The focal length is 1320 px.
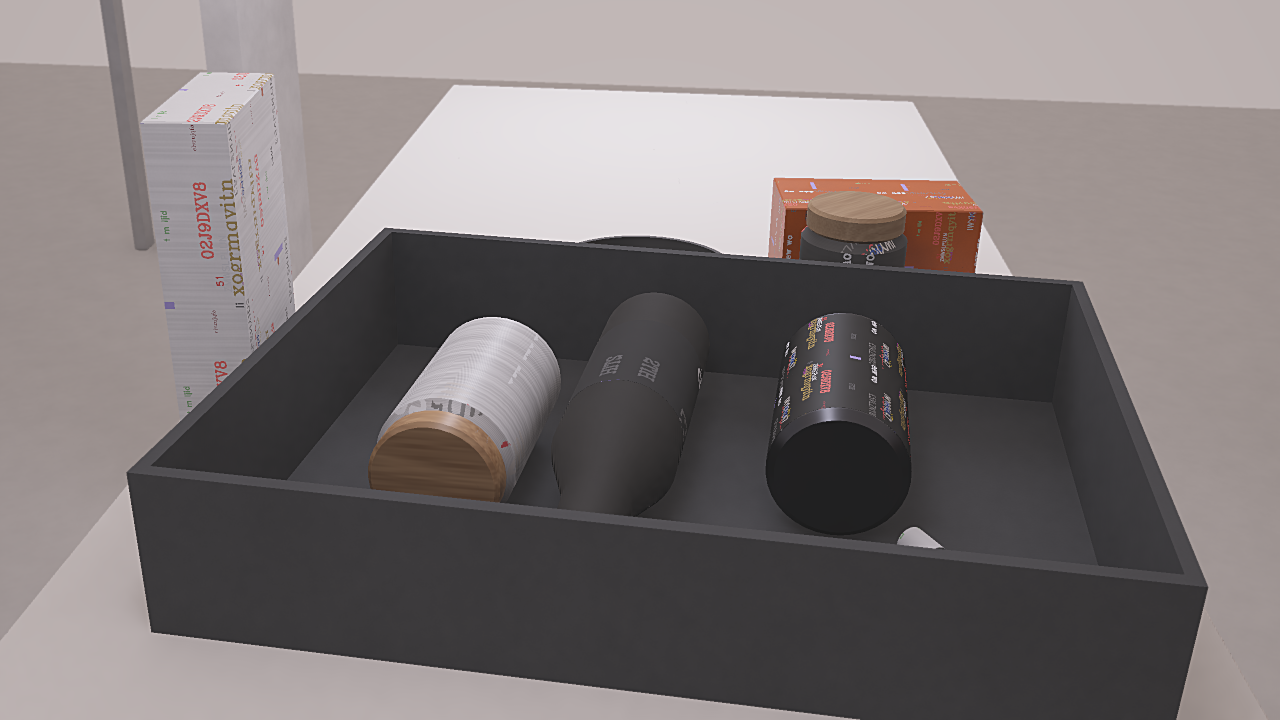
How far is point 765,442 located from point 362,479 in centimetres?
20.9

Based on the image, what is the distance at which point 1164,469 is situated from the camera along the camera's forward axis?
2420 mm

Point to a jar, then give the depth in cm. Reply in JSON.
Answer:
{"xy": [470, 415], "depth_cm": 58.5}

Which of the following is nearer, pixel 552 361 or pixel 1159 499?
pixel 1159 499

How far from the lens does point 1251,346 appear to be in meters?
2.952

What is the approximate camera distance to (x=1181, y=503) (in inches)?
90.88

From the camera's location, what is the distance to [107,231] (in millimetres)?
3463

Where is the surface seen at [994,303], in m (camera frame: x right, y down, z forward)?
(0.197, -0.031, 0.731)

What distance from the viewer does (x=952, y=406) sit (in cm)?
74.2

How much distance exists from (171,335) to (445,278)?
0.200 metres

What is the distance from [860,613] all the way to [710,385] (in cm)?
29.1

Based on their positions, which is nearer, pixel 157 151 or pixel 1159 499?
pixel 1159 499

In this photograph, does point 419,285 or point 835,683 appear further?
point 419,285

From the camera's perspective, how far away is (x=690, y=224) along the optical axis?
1.032 metres

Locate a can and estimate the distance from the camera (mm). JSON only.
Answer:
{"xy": [840, 427], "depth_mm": 587}

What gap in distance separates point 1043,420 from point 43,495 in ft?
6.436

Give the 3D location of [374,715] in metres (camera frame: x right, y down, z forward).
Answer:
(-0.100, 0.134, 0.496)

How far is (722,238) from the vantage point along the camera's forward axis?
3.292 feet

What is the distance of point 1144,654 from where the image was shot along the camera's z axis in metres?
0.470
